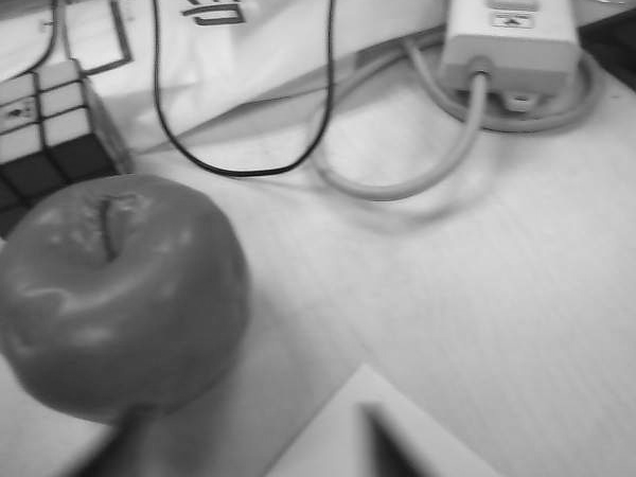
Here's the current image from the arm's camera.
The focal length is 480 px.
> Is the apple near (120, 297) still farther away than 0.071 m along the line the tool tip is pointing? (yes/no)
No
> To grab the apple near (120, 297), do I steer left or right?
left
